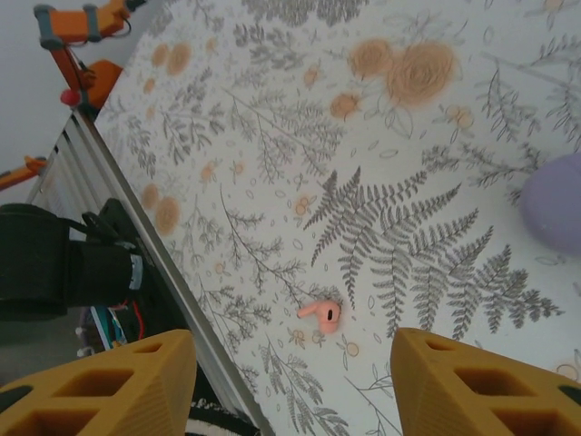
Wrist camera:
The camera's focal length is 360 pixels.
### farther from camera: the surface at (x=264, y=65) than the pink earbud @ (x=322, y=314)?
Yes.

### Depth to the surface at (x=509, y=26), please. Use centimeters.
I'd estimate 21.2 cm.

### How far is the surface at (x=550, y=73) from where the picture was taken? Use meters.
0.196 m from the camera.

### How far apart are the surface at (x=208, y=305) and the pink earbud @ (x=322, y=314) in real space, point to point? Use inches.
My estimate is 4.8 in.

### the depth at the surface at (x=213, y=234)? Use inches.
Close to 12.7 in.

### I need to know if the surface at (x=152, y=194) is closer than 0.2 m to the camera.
No.

